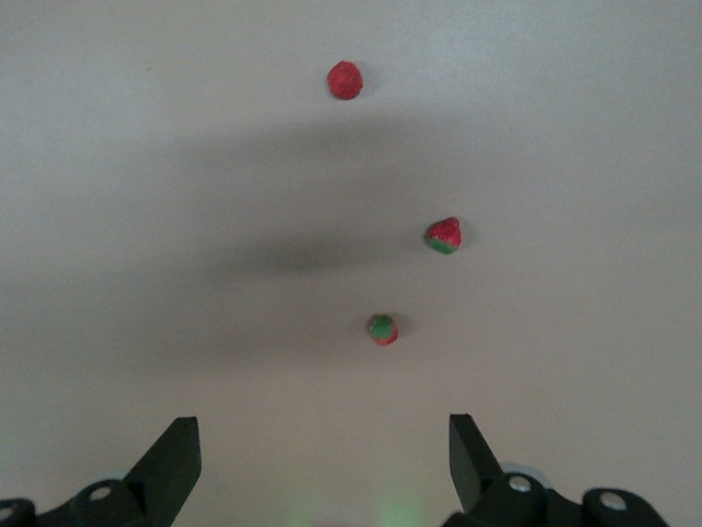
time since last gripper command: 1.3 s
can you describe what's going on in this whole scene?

three small red strawberry-like objects are spread out on a plain, pale surface, and two of them show green tops. two black gripper fingers reach in from the bottom corners, with nothing between them. soft shadows fall across the surface and there's a faint green glow near the bottom edge.

How far away from the viewer does the strawberries at 382,328 sit?

Its depth is about 482 mm.

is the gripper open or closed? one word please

open

Please determine how far apart the spot at pixel 58,127 and the spot at pixel 351,219 are.

324 mm or so.

The strawberries at 382,328 from the spot at pixel 395,194, distance?

It comes to 151 mm.

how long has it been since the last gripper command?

it's been 1.3 s since the last gripper command.

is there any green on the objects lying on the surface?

yes, on some of them

